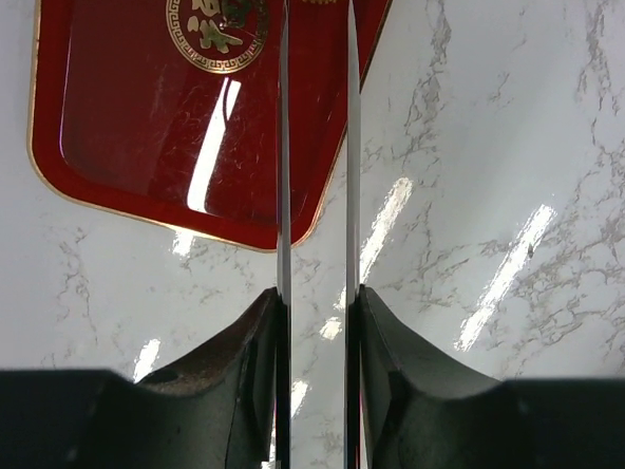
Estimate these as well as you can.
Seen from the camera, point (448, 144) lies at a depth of 26.3 centimetres.
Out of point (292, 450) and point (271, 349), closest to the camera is point (271, 349).
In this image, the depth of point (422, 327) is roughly 31.4 centimetres.
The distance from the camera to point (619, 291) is 31.1 centimetres.
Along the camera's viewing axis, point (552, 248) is 29.5 centimetres out.
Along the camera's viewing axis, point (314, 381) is 32.8 centimetres out.
